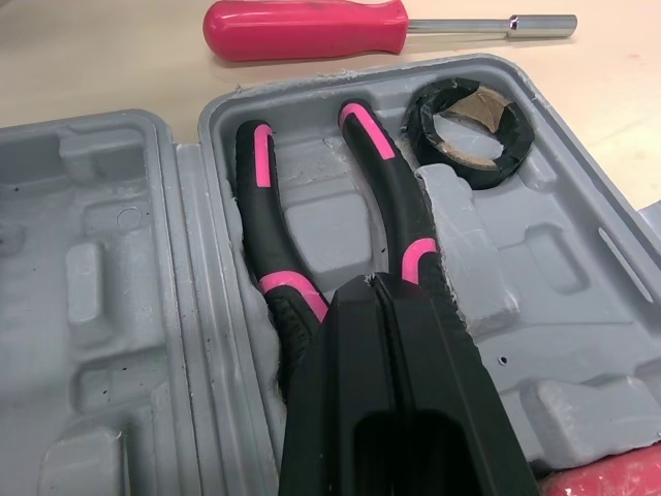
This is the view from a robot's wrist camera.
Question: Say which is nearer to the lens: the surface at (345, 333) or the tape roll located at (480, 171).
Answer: The surface at (345, 333).

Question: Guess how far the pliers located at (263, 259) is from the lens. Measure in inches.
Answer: 4.5 in.

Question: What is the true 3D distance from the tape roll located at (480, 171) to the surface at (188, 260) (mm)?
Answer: 98 mm.

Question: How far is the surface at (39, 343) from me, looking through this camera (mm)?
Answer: 103 mm.

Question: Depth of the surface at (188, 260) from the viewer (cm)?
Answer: 11.0 cm.

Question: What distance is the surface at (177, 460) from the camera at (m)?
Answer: 0.088 m.

